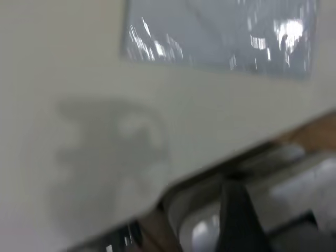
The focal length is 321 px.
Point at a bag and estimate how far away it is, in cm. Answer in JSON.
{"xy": [220, 36], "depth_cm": 51.7}
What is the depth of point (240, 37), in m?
0.526
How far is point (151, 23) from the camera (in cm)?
48.5
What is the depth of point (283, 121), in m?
0.558
